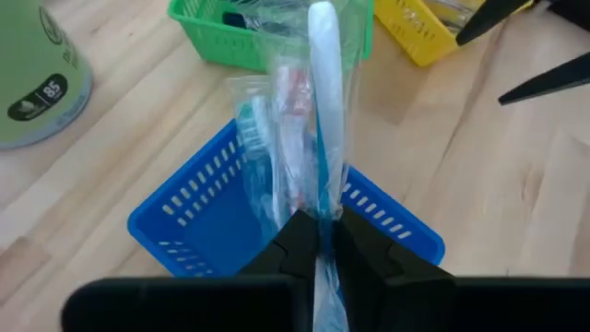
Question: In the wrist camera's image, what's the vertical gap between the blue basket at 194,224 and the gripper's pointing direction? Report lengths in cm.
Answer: down by 5.6 cm

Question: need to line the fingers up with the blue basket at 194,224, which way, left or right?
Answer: left

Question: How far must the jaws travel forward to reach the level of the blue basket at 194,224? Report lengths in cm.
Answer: 9.1 cm

